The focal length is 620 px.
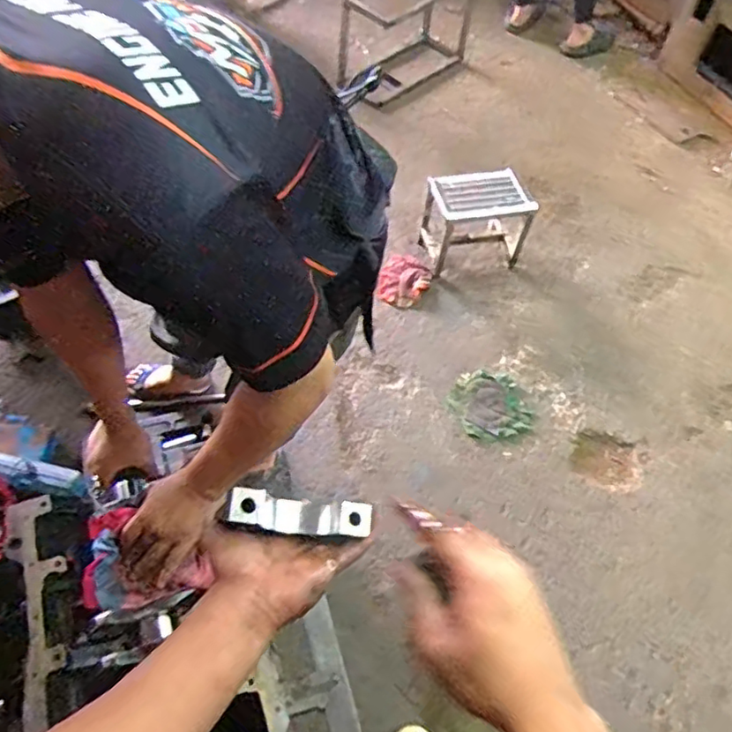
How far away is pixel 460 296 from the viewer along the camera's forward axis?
2.149 m

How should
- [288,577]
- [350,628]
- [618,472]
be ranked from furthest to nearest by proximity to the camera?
[618,472] > [350,628] > [288,577]

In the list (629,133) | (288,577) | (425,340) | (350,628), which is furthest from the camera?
(629,133)

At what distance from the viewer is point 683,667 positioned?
1.436 metres

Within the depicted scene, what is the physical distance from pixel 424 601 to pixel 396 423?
4.471 feet

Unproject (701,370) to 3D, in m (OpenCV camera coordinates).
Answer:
(1.030, 0.015, 1.911)

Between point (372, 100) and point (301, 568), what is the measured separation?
2.387 metres

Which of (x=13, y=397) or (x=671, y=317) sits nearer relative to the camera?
(x=13, y=397)

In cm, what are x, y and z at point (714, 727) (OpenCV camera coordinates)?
(76.8, 79.5, 137.1)

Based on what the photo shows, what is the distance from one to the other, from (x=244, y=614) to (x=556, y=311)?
1.725 metres

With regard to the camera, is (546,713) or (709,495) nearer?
(546,713)

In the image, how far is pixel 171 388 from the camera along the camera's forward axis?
5.413 feet

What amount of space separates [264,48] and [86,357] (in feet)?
4.670

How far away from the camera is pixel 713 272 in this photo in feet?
7.254

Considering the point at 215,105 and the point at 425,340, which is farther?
the point at 425,340

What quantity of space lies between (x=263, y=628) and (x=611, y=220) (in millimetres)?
2277

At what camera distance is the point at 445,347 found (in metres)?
1.902

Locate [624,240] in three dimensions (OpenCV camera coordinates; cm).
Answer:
(94.6, -45.9, 227.4)

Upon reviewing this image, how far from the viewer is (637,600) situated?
4.951 ft

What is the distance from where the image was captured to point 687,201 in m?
2.438

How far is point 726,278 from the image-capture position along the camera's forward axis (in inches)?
86.37

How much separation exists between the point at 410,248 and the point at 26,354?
1.224 metres

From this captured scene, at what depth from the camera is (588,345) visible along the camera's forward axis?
192.3 cm
